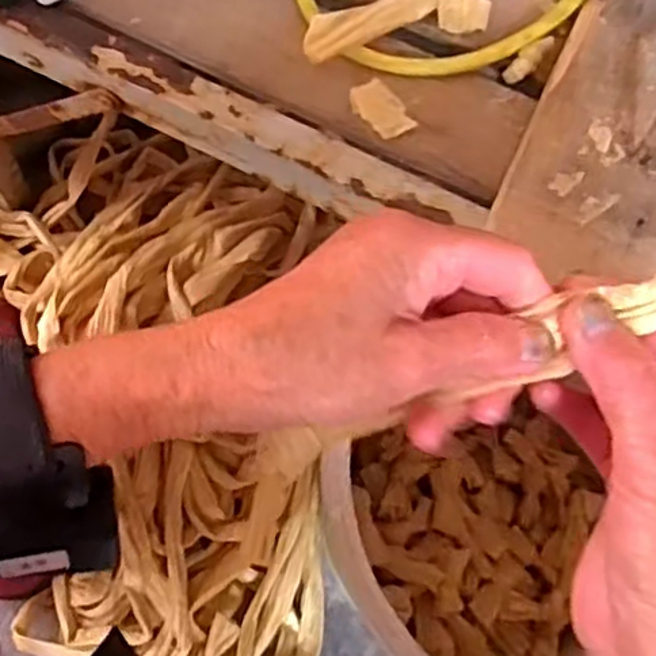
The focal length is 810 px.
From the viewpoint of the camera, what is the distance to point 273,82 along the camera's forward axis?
0.40 m

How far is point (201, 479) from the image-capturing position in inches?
25.46

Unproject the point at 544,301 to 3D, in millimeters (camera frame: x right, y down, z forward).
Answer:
(69, -10, 278)

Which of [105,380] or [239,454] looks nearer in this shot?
[105,380]

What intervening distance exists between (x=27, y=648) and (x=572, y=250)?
0.50 meters

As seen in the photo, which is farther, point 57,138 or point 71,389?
point 57,138

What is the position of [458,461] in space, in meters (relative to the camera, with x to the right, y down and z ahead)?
(0.096, 0.100, 0.657)

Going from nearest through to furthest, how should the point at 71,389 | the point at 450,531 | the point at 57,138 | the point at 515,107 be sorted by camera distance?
1. the point at 71,389
2. the point at 515,107
3. the point at 450,531
4. the point at 57,138

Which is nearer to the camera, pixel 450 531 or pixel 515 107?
pixel 515 107

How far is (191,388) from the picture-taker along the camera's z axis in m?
0.23

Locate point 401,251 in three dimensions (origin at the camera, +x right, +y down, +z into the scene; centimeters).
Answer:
(2.1, -2.3, 24.6)

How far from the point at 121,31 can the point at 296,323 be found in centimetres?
24.0

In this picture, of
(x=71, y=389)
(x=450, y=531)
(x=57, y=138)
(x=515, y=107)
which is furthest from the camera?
(x=57, y=138)

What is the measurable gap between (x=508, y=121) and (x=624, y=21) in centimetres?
6.8

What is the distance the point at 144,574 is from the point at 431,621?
213mm

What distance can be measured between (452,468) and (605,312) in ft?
1.29

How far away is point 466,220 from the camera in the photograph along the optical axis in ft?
1.29

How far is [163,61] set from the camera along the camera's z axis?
1.295 ft

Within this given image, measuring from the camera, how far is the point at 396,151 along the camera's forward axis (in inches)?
15.64

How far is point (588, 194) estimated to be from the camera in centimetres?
38.0

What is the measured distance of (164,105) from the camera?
39.3 centimetres

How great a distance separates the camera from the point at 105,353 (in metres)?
0.23

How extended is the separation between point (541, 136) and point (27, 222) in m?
0.48
